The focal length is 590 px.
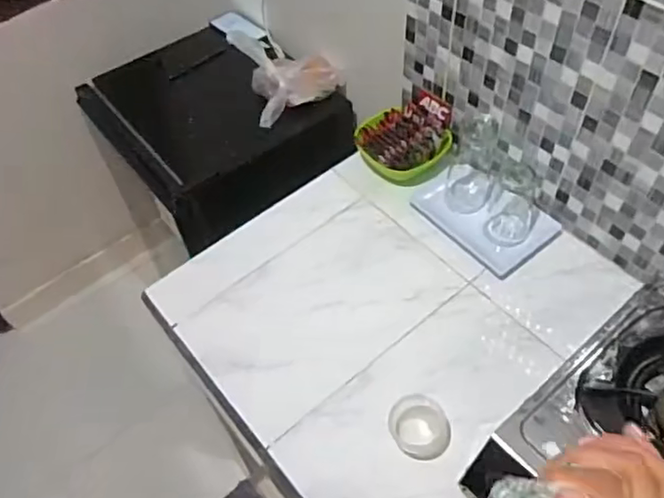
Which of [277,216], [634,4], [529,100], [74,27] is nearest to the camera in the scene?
[634,4]

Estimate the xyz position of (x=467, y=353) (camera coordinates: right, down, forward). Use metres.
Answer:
(0.190, 0.147, 0.833)

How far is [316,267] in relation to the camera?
95.5cm

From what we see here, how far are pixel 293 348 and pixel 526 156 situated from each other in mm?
475

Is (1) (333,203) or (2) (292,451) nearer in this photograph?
(2) (292,451)

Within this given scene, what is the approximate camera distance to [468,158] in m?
0.986

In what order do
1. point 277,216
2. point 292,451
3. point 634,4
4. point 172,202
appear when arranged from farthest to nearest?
point 172,202 > point 277,216 > point 292,451 > point 634,4

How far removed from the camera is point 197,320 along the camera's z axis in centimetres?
91.0

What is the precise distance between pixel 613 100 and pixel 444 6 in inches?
11.67

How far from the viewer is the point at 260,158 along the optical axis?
3.906 feet

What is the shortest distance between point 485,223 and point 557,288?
16.0cm

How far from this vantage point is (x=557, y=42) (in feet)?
2.567

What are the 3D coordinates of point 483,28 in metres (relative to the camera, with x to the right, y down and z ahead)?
(0.222, -0.323, 0.870)

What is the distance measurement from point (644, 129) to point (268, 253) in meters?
0.573

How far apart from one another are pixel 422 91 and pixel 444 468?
637 millimetres

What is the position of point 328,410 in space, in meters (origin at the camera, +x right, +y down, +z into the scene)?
(-0.005, 0.221, 0.810)

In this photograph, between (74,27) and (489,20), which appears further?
(74,27)

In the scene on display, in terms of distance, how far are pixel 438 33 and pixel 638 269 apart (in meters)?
0.479

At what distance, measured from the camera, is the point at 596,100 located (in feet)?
2.588

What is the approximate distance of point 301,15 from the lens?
1285mm

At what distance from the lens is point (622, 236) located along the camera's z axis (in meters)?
0.881

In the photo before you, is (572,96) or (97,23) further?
(97,23)

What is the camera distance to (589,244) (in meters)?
0.945
